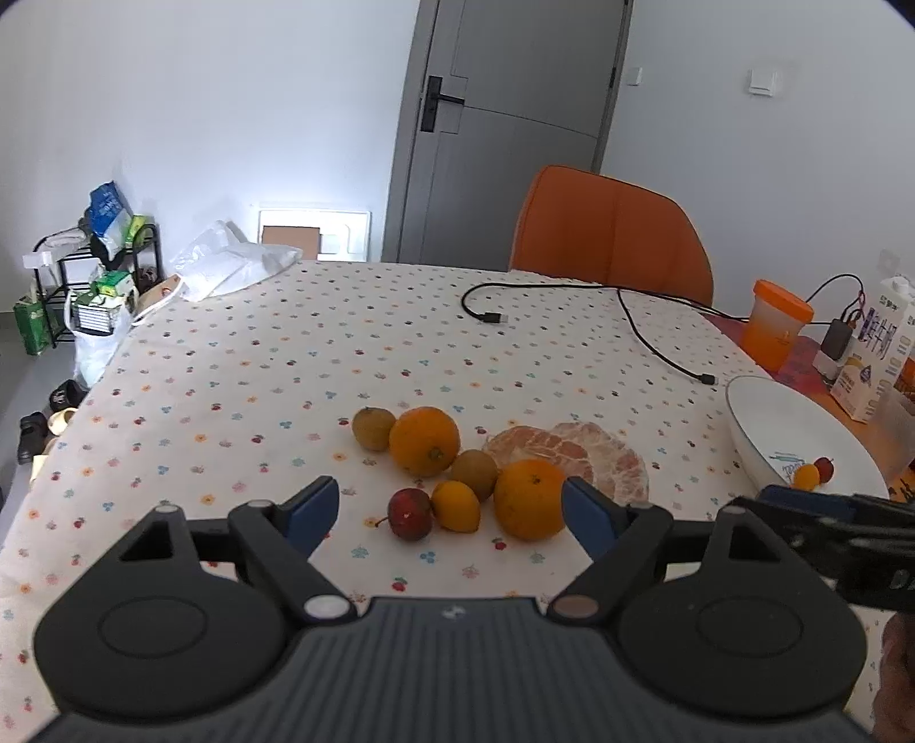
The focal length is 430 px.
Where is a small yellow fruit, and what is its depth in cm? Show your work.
Pixel: (456, 506)
Opposite edges: (455, 480), (455, 531)
Span in the image = 531 - 480 = 51 px
Real span ≈ 2.6 cm
Depth = focal length · real span / span in the image = 430 · 2.6 / 51 = 21.9 cm
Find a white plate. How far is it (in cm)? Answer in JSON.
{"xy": [779, 429], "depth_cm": 33.0}
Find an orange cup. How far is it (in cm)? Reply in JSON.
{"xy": [779, 313], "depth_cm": 44.7}
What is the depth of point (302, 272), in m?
0.469
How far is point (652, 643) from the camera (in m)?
0.048
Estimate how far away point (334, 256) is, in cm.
165.4
